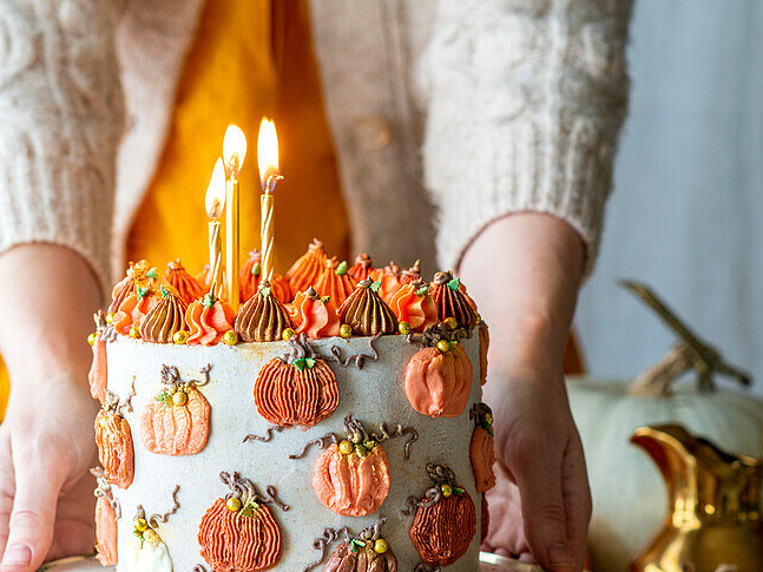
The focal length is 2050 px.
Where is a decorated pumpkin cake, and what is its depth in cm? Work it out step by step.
Pixel: (293, 436)
Opposite edges: (97, 436), (491, 436)
Size in pixels = 491 - 97 = 394 px
Real size: about 18.2 cm
Distance = focal length * real size / size in pixels = 2050 * 18.2 / 394 = 94.7 cm
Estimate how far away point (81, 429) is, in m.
1.052
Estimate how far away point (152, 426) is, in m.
0.952
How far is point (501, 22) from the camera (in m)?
1.313
